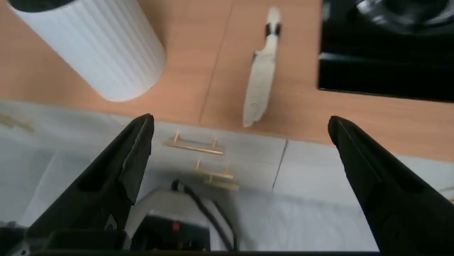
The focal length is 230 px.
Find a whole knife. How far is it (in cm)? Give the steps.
Location: (262, 75)
Opposite edges: (252, 65), (275, 70)
Apparent size = √((275 - 252)² + (70 - 65)²) = 24 px
True size ≈ 4.4 cm
Distance from the camera = focal length · true size / apparent size = 230 · 4.4 / 24 = 42.2 cm
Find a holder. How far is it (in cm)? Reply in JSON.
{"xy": [96, 43], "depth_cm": 32.2}
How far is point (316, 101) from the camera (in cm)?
40.9
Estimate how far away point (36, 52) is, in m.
0.55
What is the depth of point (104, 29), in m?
0.32
